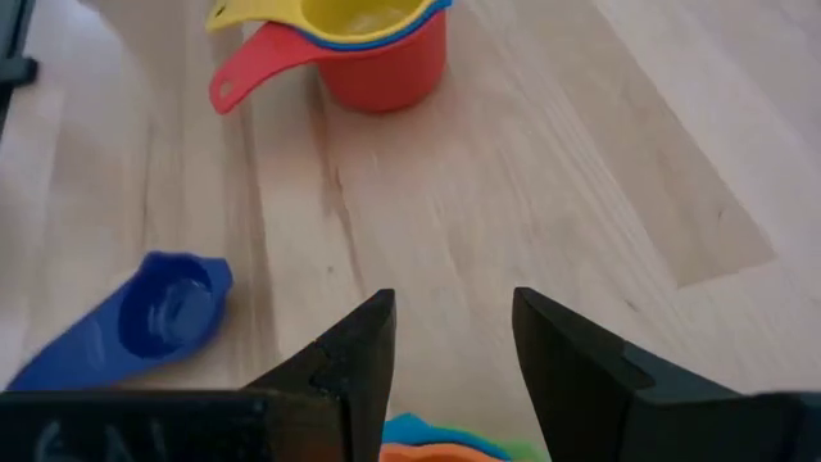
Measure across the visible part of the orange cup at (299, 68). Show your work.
Physical size ≈ 12.6 cm
Opposite edges: (215, 74), (444, 59)
Apparent size = √((444 − 215)² + (74 − 59)²) = 229 px
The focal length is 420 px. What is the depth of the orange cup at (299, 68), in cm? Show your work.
Depth = focal length × physical size ÷ apparent size = 420 × 12.6 ÷ 229 = 23.1 cm
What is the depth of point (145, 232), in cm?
24.0
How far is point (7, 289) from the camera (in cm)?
23.7
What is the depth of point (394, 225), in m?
0.220
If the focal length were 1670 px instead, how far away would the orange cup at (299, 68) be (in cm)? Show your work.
Depth = focal length × physical size ÷ apparent size = 1670 × 12.6 ÷ 229 = 91.9 cm
